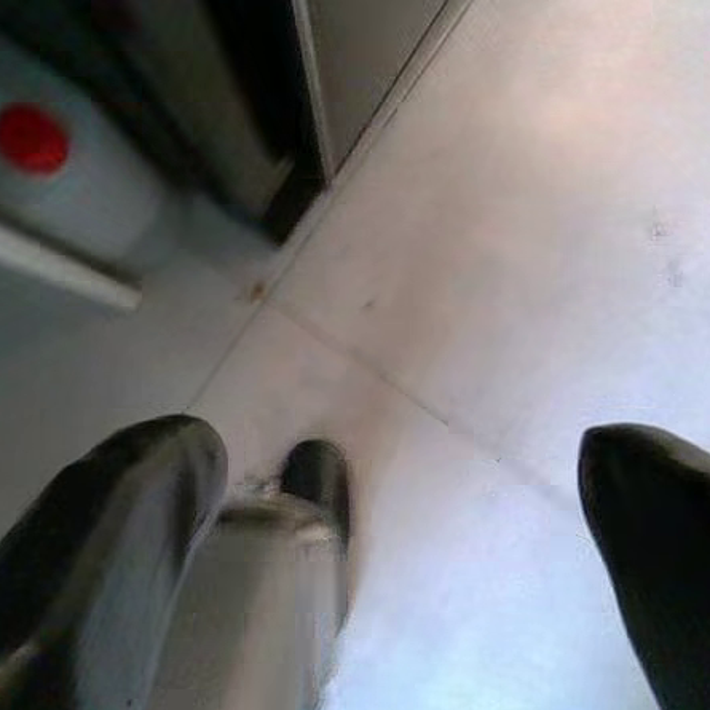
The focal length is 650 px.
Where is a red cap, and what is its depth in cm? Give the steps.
Pixel: (13, 144)
Edge pixels: (9, 162), (53, 118)
Apparent size = √((53 - 9)² + (162 - 118)²) = 62 px
Real size ≈ 4.1 cm
Depth = focal length × real size / apparent size = 650 × 4.1 / 62 = 43.0 cm
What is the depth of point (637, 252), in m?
0.60
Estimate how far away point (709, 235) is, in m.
0.60
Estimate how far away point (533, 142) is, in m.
0.61
